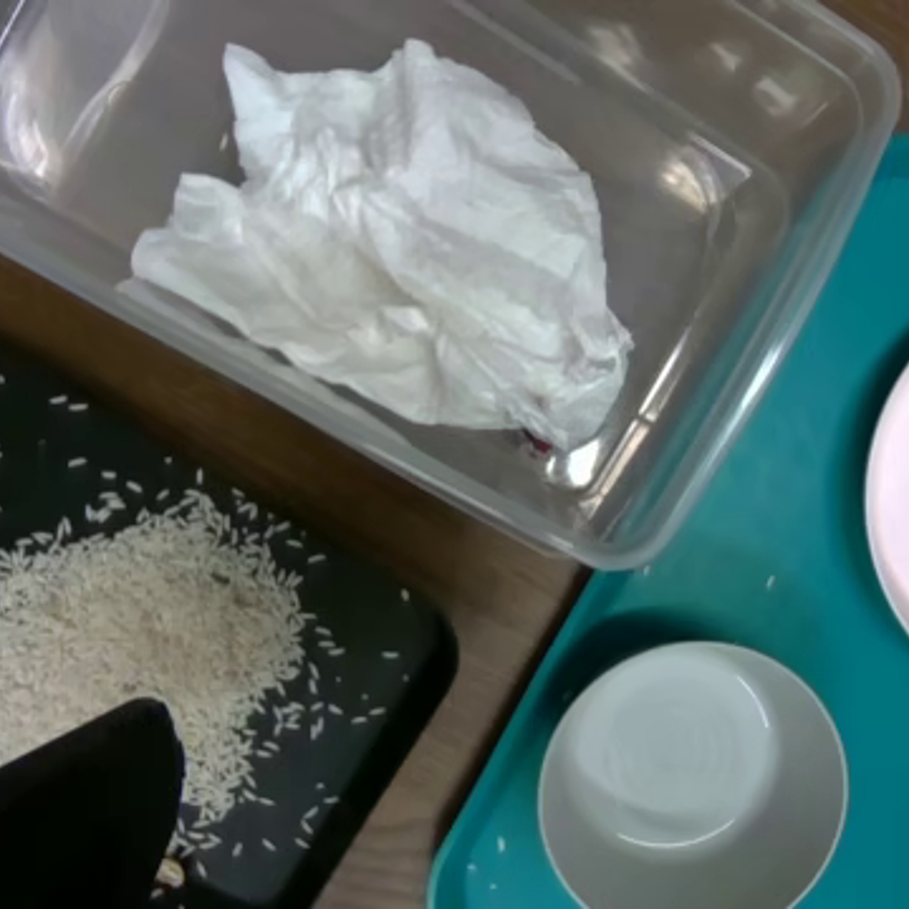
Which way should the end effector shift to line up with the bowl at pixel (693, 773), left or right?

right

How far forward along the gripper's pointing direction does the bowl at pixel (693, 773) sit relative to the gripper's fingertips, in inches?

approx. 7.4 inches

